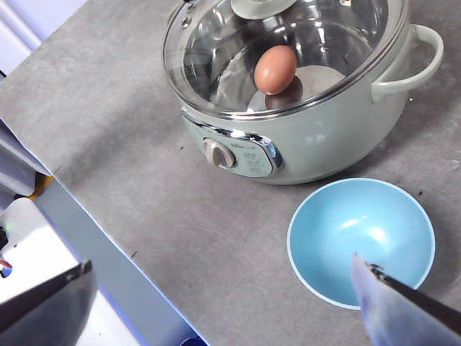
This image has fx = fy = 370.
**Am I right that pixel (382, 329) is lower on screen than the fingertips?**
Yes

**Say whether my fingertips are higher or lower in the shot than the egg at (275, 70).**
Lower

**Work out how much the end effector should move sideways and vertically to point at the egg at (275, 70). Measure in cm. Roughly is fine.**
5 cm to the right, then 5 cm up

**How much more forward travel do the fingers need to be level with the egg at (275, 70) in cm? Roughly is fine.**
About 31 cm

